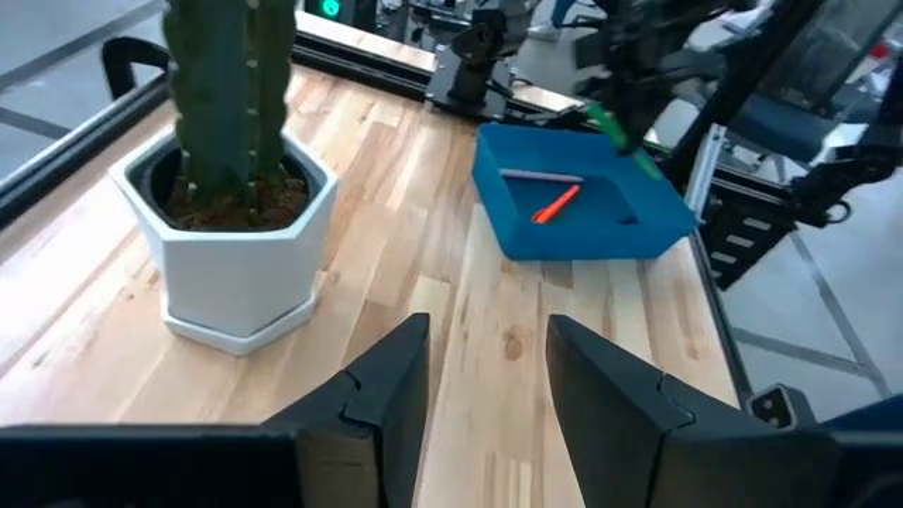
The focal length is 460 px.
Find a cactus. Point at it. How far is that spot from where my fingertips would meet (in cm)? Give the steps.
Where the fingertips would meet: at (497, 338), depth ≈ 11.0 cm
Cactus: at (230, 35), depth ≈ 22.4 cm
Forward = object depth - fingertip depth = 22.4 - 11.0 = 11.4 cm
Right of the fingertips ≈ -12.1 cm
Down from the fingertips ≈ -12.9 cm
Total distance = sqrt(forward^2 + right^2 + down^2) = sqrt(11.4^2 + (-12.1)^2 + (-12.9)^2) = 21.0 cm
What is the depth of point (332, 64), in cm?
71.1
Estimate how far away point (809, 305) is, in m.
2.082
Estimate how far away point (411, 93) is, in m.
0.723
